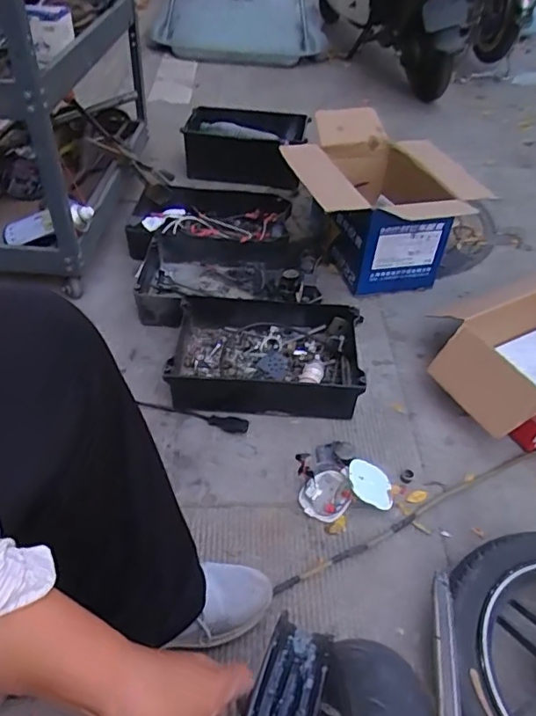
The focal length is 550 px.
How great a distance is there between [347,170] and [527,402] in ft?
2.351

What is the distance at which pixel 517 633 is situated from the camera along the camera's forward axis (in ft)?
2.208

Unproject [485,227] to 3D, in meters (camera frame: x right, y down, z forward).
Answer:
(0.570, -0.342, 1.429)

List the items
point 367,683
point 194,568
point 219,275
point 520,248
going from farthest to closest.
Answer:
point 520,248, point 219,275, point 194,568, point 367,683

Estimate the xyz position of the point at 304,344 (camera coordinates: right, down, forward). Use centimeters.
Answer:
(6.8, -2.6, 102.2)

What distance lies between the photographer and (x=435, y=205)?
109.8 centimetres

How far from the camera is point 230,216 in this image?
1336 millimetres

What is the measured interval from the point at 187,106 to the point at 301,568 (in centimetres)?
177.9

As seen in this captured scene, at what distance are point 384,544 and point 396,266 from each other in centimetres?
62.2

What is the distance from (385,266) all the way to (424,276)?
0.368 feet

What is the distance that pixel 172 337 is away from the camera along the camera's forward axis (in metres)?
1.059

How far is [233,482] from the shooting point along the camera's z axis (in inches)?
32.89

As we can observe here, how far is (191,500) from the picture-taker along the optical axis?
2.691ft

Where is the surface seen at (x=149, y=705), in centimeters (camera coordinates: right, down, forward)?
(-7.1, 20.9, 32.9)

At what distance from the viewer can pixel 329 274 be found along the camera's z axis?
4.108ft

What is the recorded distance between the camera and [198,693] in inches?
13.97

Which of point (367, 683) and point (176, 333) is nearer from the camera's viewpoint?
point (367, 683)

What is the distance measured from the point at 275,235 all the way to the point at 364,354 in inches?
14.84

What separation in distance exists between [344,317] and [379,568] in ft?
1.528

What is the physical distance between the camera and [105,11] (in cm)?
117.4

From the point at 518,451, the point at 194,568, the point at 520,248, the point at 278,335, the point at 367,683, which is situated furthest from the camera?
the point at 520,248

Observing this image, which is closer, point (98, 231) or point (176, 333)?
point (176, 333)

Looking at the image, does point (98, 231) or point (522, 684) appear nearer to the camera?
point (522, 684)
